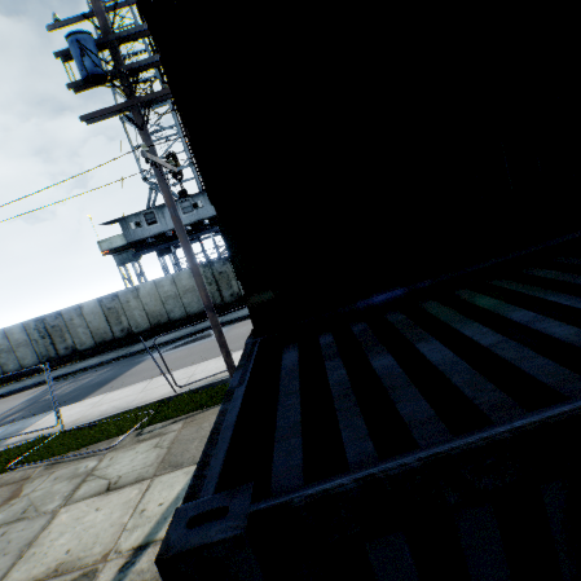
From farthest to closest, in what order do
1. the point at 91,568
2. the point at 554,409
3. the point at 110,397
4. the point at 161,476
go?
the point at 110,397 > the point at 161,476 > the point at 91,568 > the point at 554,409

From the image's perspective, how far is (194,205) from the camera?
28.9m

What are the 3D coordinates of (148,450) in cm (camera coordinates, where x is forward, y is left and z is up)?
(975, 327, -373)

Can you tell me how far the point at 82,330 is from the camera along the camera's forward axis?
88.6ft

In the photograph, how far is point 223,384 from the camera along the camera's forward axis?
13.0m

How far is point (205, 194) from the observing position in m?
29.2

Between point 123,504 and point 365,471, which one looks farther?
point 123,504

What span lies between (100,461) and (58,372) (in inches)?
708

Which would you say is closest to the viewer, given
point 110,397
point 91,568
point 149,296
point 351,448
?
point 351,448

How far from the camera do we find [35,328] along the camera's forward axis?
88.6 ft

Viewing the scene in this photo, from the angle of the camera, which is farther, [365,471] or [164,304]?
[164,304]

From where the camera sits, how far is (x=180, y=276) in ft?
86.8

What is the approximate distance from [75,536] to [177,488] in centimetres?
177

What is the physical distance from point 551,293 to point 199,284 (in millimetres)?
8003

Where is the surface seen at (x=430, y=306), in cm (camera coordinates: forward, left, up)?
(327, -113, -13)

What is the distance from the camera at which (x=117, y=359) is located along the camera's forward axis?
2413cm

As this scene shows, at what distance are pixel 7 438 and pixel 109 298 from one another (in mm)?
13405

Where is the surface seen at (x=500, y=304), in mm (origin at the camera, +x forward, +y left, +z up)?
(2752, -1439, -100)

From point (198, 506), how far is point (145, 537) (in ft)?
20.5

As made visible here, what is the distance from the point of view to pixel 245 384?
100 inches

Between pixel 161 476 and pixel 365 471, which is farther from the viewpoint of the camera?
pixel 161 476

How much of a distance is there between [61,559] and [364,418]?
728 centimetres

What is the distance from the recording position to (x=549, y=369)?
1.74 metres
